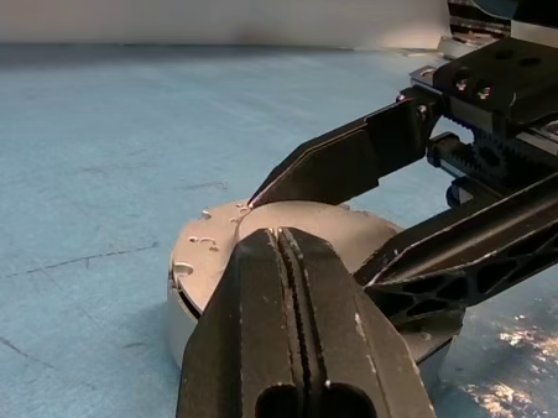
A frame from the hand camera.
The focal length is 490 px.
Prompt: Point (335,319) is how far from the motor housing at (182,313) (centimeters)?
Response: 7.4

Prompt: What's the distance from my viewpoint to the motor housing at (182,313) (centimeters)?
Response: 13.5

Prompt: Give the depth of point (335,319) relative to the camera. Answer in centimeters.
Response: 7.0

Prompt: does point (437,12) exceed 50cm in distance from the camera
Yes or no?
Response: yes

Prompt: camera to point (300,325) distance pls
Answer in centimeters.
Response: 7.0

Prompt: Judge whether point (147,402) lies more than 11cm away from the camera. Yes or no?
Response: yes

